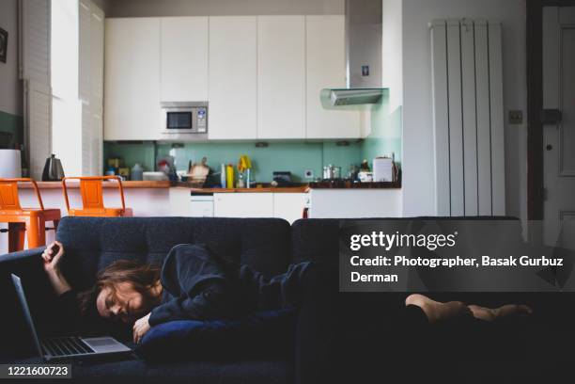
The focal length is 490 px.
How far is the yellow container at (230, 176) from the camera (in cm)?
593.8
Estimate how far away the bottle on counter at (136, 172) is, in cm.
599.6
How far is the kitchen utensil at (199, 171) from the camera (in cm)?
601.2
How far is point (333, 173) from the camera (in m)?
5.852
